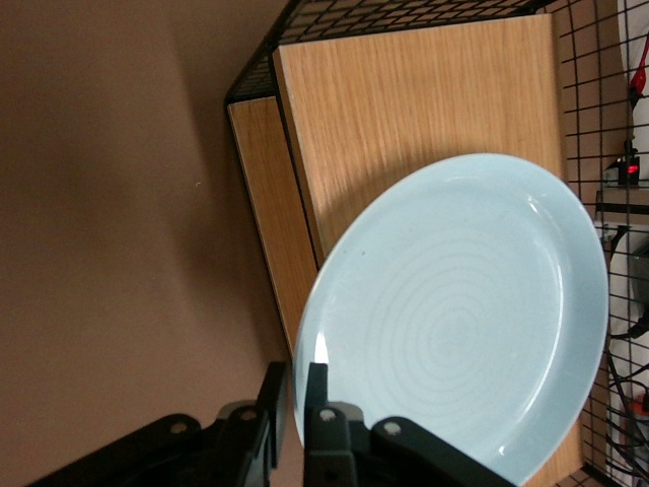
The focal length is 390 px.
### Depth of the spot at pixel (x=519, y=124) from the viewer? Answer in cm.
~20.5cm

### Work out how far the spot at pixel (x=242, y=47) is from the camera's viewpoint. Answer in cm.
~30.4cm

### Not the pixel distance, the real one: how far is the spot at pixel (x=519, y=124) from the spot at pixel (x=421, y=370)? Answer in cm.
~13.7cm

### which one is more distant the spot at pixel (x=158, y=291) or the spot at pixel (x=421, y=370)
The spot at pixel (x=158, y=291)

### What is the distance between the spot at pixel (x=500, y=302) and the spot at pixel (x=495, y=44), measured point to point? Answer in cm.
~12.8cm

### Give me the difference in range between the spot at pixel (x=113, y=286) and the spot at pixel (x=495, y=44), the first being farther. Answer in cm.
~10.0cm

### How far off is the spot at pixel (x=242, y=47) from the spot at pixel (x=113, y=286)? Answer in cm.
~20.9cm

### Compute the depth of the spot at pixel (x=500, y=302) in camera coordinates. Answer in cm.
~19.3cm

